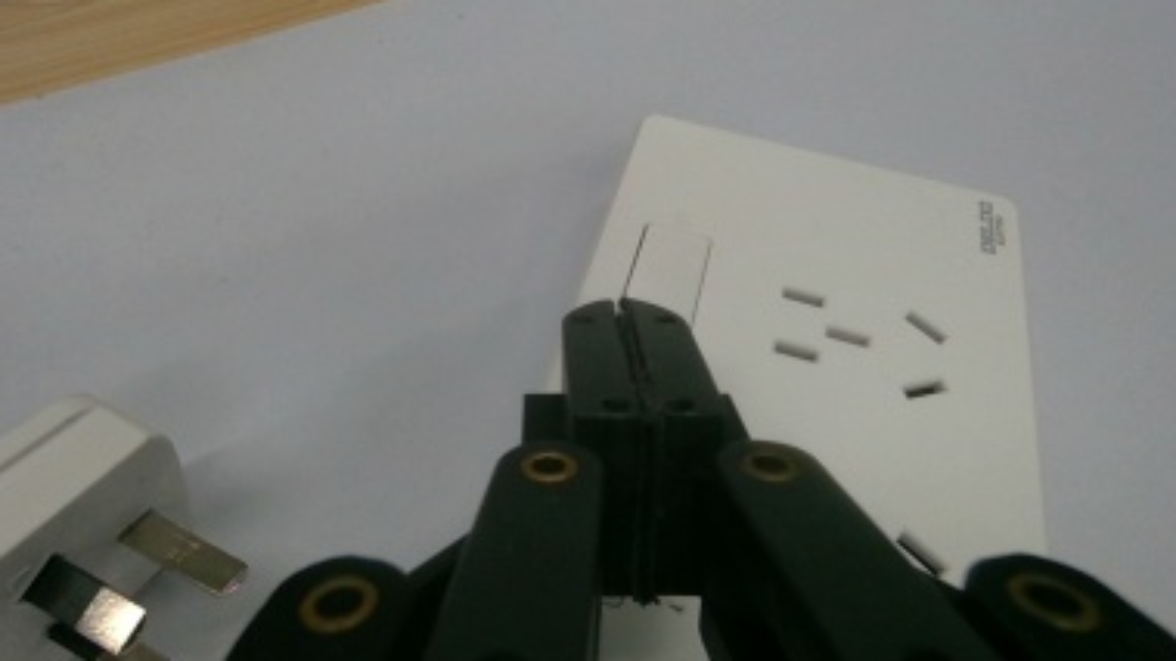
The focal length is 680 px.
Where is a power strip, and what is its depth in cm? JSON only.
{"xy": [836, 265], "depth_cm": 13.4}
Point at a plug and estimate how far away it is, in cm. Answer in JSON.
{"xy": [44, 529], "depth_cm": 9.2}
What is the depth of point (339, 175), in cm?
17.8
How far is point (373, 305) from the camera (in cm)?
15.7
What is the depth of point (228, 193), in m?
0.174
